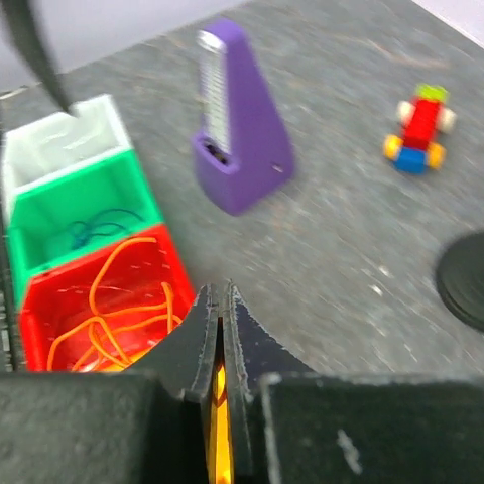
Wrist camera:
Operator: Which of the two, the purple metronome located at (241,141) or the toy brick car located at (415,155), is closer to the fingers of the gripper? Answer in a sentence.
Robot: For the purple metronome located at (241,141) versus the toy brick car located at (415,155), the item nearer the tool tip is the purple metronome.
